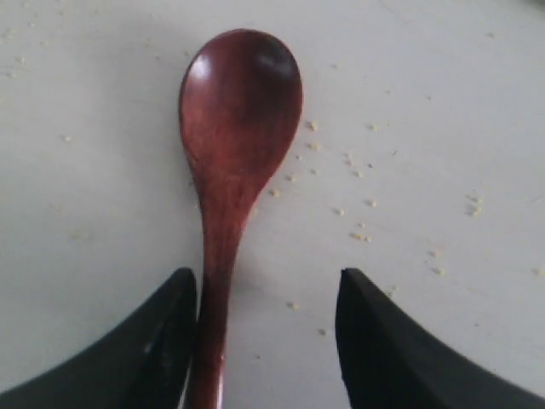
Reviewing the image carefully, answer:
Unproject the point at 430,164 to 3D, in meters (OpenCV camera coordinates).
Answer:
(0.059, -0.008, 0.155)

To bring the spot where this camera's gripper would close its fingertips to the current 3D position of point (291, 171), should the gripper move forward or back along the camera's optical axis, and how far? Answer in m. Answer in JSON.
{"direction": "forward", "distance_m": 0.030}

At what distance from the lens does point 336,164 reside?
0.15 metres

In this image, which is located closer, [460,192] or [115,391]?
[115,391]

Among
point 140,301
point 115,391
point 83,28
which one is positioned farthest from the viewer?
point 83,28

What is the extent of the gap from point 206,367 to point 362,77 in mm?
116

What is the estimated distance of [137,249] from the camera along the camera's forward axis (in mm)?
138

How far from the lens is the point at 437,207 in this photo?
150 mm

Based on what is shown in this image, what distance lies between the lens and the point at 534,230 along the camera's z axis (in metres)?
0.15

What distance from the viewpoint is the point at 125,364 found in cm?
7.1

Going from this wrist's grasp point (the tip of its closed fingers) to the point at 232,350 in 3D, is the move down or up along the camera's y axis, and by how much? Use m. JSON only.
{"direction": "down", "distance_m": 0.019}

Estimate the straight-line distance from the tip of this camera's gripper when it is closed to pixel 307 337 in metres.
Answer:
0.03

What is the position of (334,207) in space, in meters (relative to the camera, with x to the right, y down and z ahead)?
(0.022, 0.007, 0.147)

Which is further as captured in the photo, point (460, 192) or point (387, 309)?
point (460, 192)

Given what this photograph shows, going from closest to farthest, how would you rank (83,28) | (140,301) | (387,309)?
(387,309) < (140,301) < (83,28)

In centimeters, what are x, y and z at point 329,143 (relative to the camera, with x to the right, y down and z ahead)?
(2.2, -1.6, 15.4)

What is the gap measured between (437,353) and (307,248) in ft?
0.22

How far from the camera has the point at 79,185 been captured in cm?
14.3

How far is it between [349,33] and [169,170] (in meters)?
0.09

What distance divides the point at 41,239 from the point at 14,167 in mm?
27

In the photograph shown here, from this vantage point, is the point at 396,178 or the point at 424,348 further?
the point at 396,178

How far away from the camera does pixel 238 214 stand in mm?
129

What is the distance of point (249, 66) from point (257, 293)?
2.89 inches

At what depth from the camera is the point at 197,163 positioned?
0.13m

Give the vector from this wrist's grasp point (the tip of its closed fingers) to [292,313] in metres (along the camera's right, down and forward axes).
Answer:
(0.008, 0.009, 0.016)

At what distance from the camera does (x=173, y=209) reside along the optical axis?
0.14m
